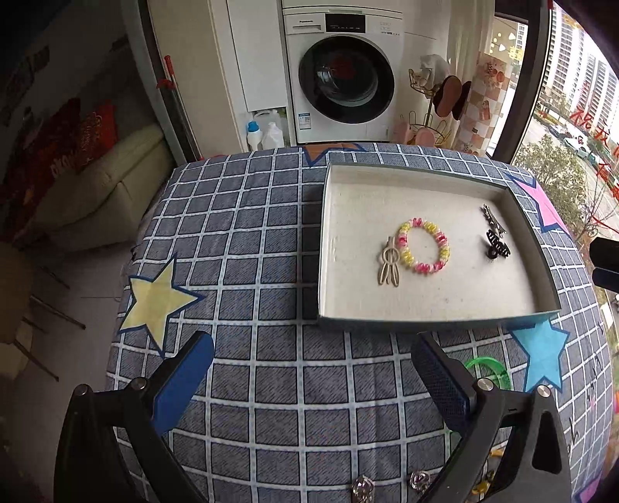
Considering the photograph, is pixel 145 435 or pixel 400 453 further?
pixel 400 453

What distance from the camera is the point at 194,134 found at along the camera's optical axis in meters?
0.860

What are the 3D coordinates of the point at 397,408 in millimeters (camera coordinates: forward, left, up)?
(166, -72, -122)

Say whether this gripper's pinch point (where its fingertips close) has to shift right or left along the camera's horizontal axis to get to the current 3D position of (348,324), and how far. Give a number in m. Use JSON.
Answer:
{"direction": "right", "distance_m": 0.030}

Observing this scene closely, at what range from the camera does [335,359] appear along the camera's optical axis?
19.7cm

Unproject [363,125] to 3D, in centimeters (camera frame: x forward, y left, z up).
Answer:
(120.6, -29.9, 81.5)

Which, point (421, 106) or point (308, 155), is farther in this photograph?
point (421, 106)

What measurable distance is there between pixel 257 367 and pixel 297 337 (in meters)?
0.046

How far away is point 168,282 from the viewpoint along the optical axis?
0.248 meters

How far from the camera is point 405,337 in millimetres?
201

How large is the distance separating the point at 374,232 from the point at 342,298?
0.089 meters

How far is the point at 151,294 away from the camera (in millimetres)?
240

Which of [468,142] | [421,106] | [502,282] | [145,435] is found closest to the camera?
[145,435]

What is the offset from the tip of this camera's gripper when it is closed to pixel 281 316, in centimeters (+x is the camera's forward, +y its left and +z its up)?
(9.0, 2.8, -1.4)

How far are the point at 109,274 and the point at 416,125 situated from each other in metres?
1.840

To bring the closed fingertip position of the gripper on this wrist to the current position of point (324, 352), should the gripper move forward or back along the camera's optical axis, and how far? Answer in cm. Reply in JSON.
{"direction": "forward", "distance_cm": 7.0}

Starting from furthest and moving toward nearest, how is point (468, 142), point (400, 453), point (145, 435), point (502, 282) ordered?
point (468, 142), point (502, 282), point (400, 453), point (145, 435)

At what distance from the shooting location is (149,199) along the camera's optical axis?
0.929 m

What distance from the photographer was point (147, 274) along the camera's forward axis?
0.255 metres

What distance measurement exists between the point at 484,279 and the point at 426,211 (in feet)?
0.375

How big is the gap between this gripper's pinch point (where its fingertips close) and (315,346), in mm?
82

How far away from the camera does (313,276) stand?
242mm

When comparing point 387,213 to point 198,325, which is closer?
point 198,325

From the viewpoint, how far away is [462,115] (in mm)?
753

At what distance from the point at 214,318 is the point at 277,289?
72 millimetres

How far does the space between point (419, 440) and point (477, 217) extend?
0.932ft

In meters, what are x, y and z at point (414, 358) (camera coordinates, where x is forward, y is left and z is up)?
(0.100, -0.049, -0.045)
